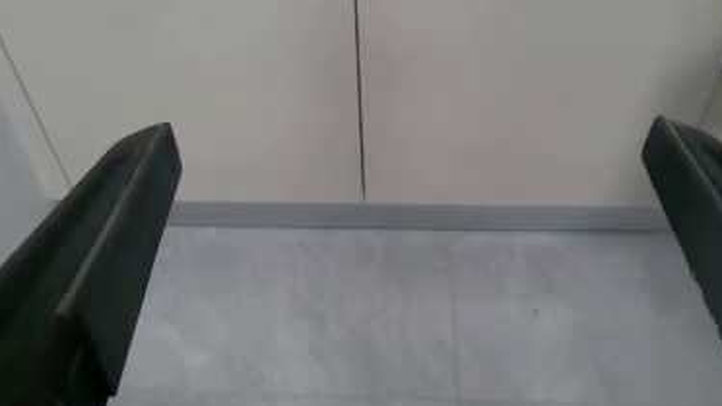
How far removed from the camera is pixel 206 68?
2.424ft

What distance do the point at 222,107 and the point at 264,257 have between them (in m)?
0.289

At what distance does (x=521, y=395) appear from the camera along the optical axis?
0.837 m

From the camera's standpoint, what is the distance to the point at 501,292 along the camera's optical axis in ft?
3.077

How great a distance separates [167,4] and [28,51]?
18.5 centimetres

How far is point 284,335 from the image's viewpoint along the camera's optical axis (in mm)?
904

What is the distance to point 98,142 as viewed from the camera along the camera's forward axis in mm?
825

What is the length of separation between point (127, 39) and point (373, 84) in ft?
0.938

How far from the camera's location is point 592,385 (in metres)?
0.842

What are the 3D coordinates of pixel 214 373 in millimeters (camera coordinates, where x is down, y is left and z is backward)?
(228, 197, -867)

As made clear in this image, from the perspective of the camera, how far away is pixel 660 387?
83.8 centimetres

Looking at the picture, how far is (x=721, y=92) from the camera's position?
750 millimetres

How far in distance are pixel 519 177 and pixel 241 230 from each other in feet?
1.454

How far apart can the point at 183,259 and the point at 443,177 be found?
0.424 metres

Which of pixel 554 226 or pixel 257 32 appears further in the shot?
pixel 554 226

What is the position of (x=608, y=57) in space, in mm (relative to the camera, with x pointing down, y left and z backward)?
(-168, -284, -715)

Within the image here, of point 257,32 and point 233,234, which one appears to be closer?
point 257,32

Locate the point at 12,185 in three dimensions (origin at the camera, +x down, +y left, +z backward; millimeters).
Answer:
(-23, 444, -810)

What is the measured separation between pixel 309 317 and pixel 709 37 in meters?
0.623

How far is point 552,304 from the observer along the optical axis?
3.030ft
